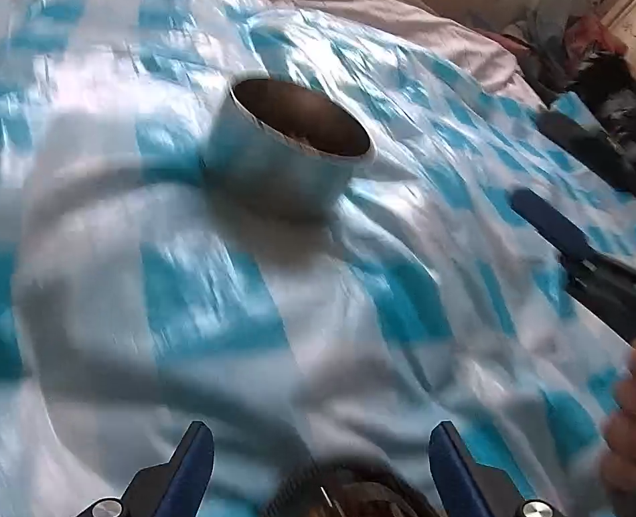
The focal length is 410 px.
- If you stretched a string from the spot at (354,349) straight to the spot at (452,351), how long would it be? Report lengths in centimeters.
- Just about 7.7 cm.
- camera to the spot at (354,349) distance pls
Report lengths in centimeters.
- 18.4 cm, roughly.
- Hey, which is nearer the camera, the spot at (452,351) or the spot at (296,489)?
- That's the spot at (296,489).
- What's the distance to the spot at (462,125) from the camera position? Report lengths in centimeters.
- Close to 53.3 cm.
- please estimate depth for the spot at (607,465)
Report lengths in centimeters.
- Around 14.6 cm.
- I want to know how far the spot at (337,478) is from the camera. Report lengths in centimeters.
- I'd estimate 14.0 cm.
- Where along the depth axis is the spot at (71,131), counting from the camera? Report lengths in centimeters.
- Roughly 18.1 cm.
